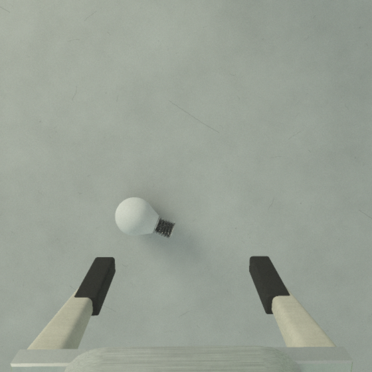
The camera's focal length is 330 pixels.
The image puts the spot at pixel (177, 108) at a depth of 302 mm.
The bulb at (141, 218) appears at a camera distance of 289 mm.
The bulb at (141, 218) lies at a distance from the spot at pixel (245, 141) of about 119 mm.
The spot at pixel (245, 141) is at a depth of 308 mm.
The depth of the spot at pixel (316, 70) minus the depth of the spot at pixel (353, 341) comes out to -53 mm.
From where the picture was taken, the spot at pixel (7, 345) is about 350 mm away.
